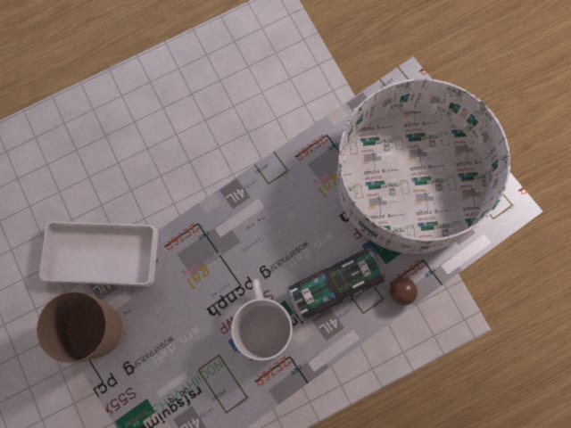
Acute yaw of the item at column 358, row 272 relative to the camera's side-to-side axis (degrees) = 26
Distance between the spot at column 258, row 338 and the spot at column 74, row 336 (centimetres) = 26.6
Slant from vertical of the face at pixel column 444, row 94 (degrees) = 0
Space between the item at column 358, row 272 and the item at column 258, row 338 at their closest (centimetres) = 1.2
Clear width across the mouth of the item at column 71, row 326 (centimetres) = 9.0
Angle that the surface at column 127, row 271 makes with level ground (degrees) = 0
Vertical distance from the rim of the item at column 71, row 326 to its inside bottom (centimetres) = 8.8
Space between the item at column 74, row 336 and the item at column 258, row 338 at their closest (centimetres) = 16.2
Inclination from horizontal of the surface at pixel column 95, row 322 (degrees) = 0
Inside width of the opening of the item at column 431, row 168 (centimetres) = 22.1
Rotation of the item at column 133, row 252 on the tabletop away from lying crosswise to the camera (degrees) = 3
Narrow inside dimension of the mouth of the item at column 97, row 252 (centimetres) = 8.3
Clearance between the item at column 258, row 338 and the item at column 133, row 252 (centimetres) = 14.1
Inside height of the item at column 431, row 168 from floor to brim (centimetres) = 10.5
